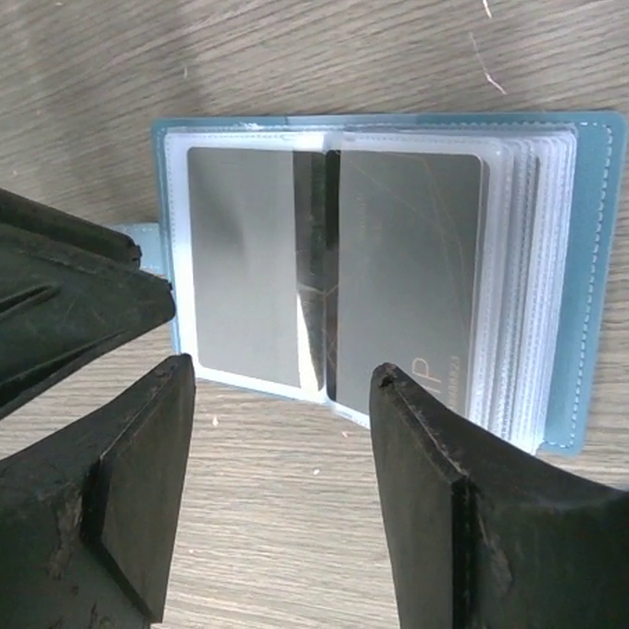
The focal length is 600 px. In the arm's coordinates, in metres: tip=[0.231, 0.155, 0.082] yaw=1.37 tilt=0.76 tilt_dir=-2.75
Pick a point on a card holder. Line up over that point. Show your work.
Card holder: at (382, 239)
Going straight down, the gripper lands at: (358, 320)
Gap right in the picture ≈ 0.009 m
Gap up in the picture ≈ 0.027 m
Picture right, in the arm's axes = (cos(yaw), sin(yaw)) = (cos(1.37), sin(1.37)) = (0.199, 0.980)
Picture up, in the arm's axes = (-sin(yaw), cos(yaw)) = (-0.980, 0.199)
Move = gap right × picture right + gap up × picture up = 0.009 × (0.199, 0.980) + 0.027 × (-0.980, 0.199) = (-0.025, 0.014) m
New position = tip + move = (0.231, 0.155) + (-0.025, 0.014) = (0.206, 0.169) m
Length of the move = √((-0.025)² + 0.014²) = 0.029 m
Lined up already (within 0.02 m)? 0.029 ≥ 0.02, so no
